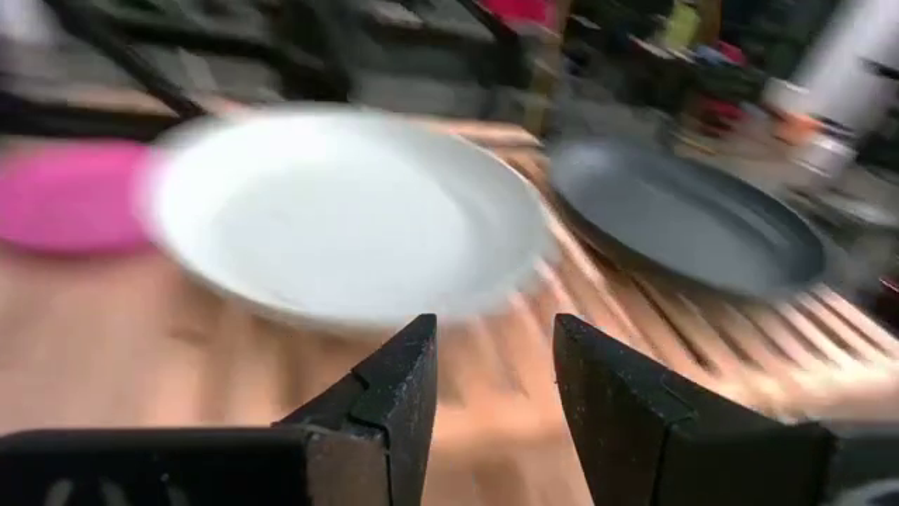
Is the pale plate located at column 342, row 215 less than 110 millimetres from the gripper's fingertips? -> no
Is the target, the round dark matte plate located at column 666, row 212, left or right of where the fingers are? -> Right, that's it.
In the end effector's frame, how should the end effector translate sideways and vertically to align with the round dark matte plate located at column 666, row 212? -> Shift 5.5 inches right and 1.3 inches down.
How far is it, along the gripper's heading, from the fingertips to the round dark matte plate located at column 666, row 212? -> 8.8 inches forward.
